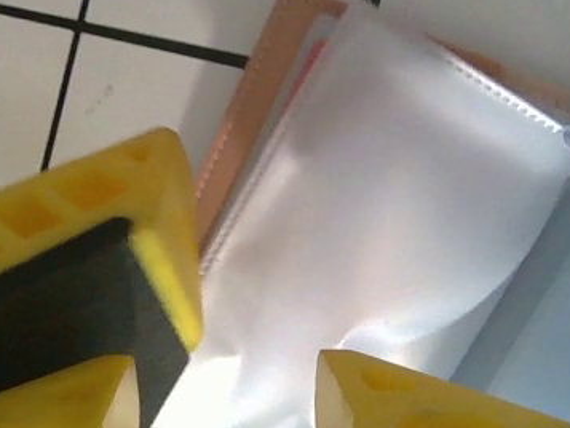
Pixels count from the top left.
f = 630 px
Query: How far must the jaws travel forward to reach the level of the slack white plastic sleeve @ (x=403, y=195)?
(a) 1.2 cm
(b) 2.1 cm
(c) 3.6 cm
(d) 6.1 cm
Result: d
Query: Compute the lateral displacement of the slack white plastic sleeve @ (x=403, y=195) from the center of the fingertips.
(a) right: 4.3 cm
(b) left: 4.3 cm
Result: a
